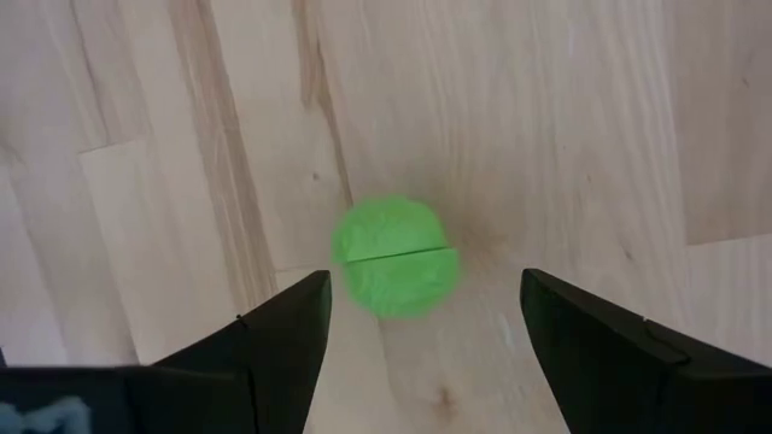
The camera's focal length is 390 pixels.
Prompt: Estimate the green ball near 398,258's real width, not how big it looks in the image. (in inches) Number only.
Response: 1.7

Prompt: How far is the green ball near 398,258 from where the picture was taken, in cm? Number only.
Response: 14.6

